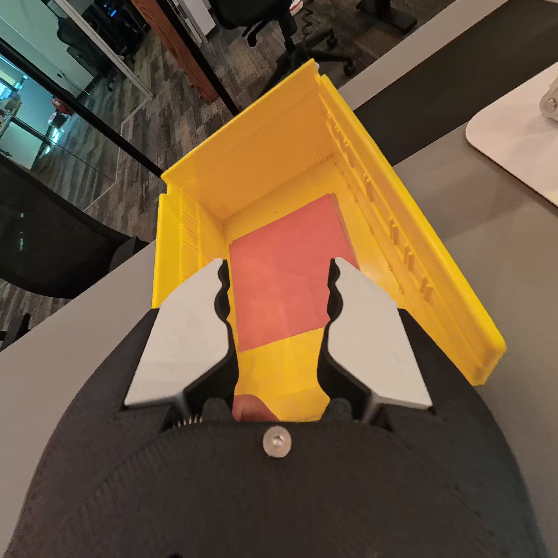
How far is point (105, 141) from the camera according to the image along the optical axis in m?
3.402

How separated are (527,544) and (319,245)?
0.799ft

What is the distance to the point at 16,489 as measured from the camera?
39.8cm

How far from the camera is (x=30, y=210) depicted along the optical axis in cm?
64.4

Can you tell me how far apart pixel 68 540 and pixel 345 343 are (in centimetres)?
7.0

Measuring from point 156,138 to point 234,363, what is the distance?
311.4 centimetres

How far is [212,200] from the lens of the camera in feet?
1.092

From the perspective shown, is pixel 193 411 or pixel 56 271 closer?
pixel 193 411

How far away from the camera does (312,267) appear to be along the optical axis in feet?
0.863

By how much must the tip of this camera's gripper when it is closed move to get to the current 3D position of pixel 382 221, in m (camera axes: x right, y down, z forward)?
(0.084, -0.035, 0.046)

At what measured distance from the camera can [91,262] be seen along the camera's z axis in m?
0.760

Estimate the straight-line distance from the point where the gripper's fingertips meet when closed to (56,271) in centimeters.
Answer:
97.7

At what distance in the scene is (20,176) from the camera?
1.919ft

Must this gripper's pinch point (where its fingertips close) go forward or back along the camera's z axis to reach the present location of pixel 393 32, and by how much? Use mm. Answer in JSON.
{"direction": "forward", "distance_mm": 1198}

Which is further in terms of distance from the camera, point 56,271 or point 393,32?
point 393,32

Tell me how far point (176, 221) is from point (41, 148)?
680.2cm

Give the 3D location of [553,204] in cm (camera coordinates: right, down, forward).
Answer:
(21.4, -5.8, 18.2)

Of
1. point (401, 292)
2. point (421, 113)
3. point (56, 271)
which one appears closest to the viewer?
point (401, 292)

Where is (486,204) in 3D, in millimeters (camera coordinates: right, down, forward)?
(181, -65, 204)

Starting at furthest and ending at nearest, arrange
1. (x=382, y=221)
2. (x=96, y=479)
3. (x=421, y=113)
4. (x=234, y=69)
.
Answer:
(x=234, y=69) → (x=421, y=113) → (x=382, y=221) → (x=96, y=479)

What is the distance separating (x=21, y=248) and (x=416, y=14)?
217.5 cm

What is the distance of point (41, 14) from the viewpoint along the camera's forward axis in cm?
350.5

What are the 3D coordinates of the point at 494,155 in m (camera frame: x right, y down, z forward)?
(0.194, -0.112, 0.211)

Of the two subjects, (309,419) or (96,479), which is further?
(309,419)

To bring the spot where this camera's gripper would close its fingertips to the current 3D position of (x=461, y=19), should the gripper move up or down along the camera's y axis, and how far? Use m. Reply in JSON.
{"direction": "up", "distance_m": 0.305}

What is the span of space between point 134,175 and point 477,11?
2.872 meters

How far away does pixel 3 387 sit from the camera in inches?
22.01
